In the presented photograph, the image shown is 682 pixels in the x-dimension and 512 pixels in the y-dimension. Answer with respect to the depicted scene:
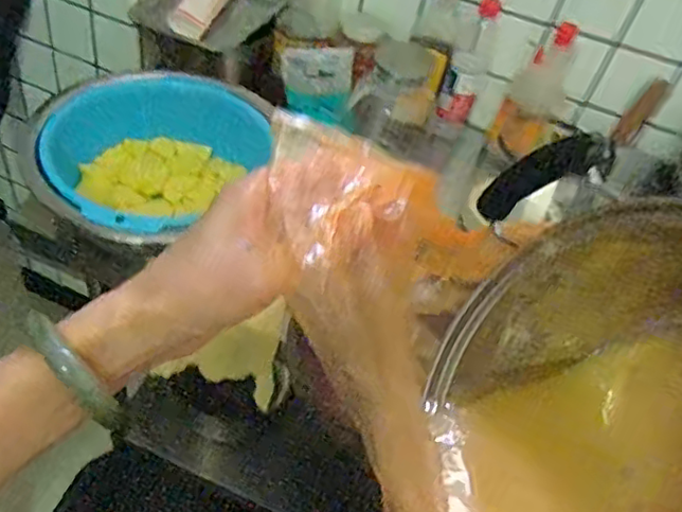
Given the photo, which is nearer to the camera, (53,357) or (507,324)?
(53,357)

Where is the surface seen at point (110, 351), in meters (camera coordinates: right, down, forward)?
(-0.102, 0.043, 0.277)

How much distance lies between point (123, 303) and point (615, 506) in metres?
0.350

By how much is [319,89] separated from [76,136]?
40.7 cm

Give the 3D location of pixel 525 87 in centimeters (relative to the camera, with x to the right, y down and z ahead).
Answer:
(28.2, -25.5, 112.2)

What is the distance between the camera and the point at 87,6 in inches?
45.41

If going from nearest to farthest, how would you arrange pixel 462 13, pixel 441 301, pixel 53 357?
pixel 53 357
pixel 441 301
pixel 462 13

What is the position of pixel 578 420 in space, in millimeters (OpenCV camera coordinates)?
(170, 122, 491)

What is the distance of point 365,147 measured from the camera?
0.303 metres

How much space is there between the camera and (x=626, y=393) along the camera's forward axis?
1.593ft

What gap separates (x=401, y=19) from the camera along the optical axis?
122.0 cm

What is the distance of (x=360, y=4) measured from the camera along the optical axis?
1.205 meters

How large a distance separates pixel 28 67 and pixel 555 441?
3.806 ft

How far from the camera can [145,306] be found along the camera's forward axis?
0.277 metres

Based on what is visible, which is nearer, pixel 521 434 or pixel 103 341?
pixel 103 341

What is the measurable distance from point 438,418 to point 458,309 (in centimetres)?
7.9

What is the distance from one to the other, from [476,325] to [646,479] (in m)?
0.146

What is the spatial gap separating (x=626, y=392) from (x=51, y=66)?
115.8cm

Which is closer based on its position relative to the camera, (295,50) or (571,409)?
(571,409)

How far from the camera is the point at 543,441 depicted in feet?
1.608

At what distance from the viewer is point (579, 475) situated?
46.4 centimetres

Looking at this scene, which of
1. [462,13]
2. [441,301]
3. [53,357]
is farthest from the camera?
[462,13]

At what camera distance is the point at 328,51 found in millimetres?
1100
